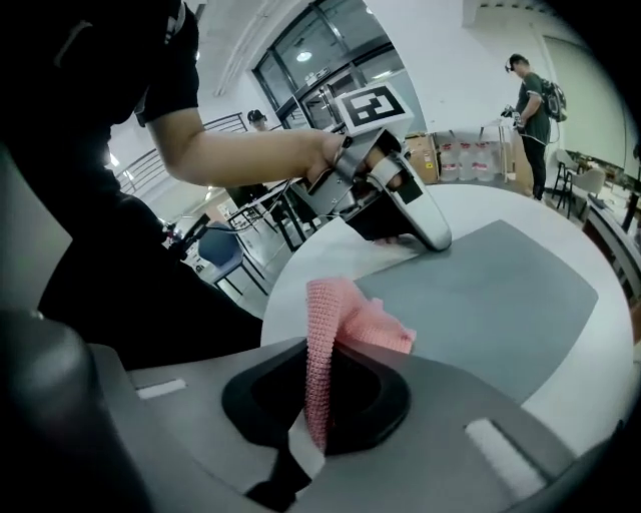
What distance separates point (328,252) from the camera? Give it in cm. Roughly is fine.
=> It's 24 centimeters away.
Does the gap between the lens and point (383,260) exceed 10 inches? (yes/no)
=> no
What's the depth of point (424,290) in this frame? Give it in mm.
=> The depth is 115 millimeters.
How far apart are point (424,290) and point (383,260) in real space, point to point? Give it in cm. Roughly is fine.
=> 7 centimeters or so.
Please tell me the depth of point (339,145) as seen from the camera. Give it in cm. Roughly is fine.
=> About 13 centimeters from the camera.
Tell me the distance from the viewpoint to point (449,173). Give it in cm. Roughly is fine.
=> It's roughly 172 centimeters from the lens.
